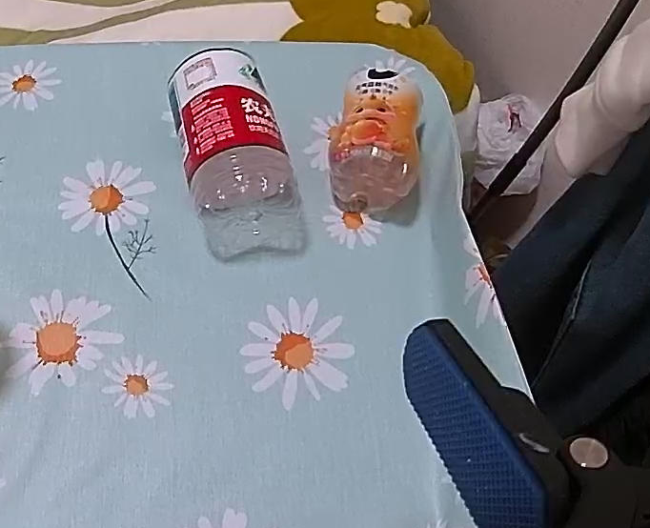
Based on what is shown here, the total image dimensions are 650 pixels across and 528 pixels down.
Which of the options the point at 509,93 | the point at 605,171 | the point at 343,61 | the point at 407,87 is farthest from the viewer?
the point at 509,93

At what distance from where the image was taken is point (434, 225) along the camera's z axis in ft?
1.277

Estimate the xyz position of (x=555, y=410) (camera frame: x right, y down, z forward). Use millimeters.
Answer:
(164, 104, 378)

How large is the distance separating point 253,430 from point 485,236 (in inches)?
28.50

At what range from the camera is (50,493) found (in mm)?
262

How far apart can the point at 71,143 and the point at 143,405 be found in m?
0.194

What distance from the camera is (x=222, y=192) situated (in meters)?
0.332

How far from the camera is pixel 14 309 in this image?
12.06 inches

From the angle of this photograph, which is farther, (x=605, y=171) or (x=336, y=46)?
(x=336, y=46)

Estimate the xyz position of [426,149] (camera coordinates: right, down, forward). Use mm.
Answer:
(75, -79, 416)

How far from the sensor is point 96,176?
14.32 inches

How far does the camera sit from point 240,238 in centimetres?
35.8

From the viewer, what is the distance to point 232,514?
282 mm

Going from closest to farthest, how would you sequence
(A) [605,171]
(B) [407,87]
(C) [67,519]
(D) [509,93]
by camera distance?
(C) [67,519] → (A) [605,171] → (B) [407,87] → (D) [509,93]

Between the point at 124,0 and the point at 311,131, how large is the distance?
47.9 centimetres

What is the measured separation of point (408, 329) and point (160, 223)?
0.168 m

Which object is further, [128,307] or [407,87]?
[407,87]

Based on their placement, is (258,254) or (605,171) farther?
(258,254)

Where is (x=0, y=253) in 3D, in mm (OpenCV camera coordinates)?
(-197, -1, 320)

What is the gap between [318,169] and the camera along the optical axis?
407 millimetres

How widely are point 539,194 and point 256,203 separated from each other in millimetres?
627

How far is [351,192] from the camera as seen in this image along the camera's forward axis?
379mm

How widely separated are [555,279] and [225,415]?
21.4 centimetres
